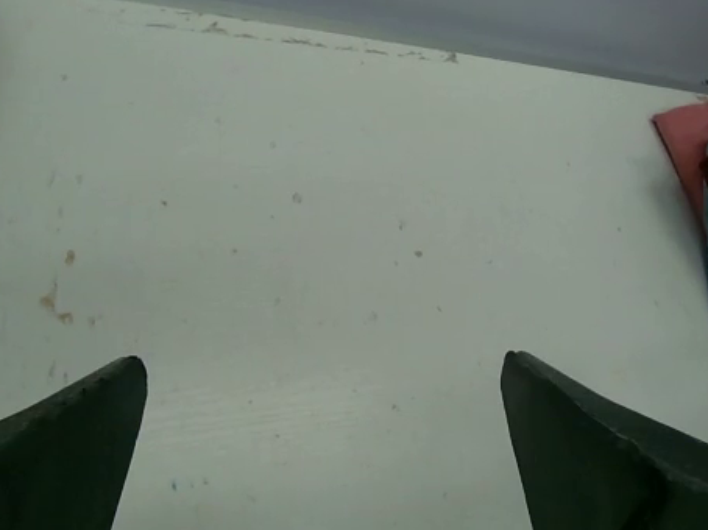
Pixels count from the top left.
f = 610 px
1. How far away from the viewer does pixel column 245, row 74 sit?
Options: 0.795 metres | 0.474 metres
0.474 metres
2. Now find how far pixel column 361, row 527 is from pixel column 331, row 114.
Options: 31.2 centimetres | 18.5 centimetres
31.2 centimetres
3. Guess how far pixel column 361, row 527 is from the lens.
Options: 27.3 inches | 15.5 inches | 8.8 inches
15.5 inches
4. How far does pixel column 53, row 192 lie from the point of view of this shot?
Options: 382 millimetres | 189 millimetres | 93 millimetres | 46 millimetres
382 millimetres
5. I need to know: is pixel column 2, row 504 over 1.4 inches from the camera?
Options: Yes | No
Yes
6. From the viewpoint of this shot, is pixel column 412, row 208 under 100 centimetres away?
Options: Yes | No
Yes
